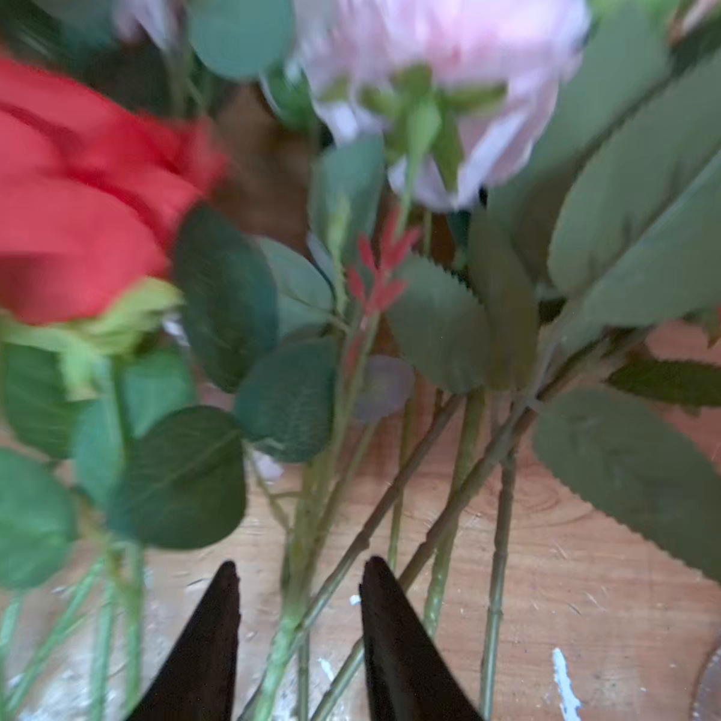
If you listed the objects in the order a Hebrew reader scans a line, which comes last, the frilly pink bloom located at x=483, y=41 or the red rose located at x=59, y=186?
the red rose
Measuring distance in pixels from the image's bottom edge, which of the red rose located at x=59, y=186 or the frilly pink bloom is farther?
the frilly pink bloom
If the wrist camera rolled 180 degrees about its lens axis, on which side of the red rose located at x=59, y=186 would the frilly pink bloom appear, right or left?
left
